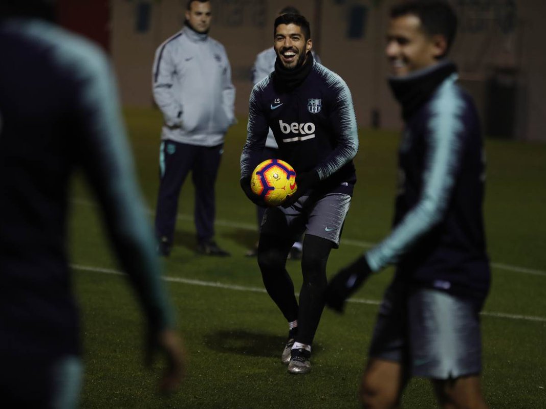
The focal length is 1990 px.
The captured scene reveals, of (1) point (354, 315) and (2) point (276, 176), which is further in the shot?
(1) point (354, 315)

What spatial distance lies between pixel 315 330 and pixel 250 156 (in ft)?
5.12

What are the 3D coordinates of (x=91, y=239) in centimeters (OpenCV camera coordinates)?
(-207, 40, 2282)

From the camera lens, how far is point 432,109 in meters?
7.31

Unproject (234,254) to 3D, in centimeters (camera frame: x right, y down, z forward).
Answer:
(-42, 54, 2174)

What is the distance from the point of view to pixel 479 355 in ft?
25.3

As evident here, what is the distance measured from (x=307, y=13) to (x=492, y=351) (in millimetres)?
47841

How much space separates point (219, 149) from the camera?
21.7m

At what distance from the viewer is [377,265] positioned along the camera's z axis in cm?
753

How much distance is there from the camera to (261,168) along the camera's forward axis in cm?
1349

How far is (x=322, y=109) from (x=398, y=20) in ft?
18.4

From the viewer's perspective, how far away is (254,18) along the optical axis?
63.7 metres

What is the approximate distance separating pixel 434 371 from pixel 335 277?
534 millimetres

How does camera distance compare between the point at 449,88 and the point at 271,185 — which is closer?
the point at 449,88

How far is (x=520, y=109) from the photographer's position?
183 feet

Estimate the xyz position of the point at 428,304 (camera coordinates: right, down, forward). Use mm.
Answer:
(592, 384, 7603)

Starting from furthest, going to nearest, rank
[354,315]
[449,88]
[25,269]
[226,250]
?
1. [226,250]
2. [354,315]
3. [449,88]
4. [25,269]

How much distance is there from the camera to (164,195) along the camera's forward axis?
69.2 feet

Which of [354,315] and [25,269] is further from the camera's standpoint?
[354,315]

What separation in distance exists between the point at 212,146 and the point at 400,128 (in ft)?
127

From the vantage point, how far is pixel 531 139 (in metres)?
55.8

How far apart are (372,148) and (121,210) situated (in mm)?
42611

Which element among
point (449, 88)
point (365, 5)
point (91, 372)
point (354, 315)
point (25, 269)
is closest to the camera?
point (25, 269)
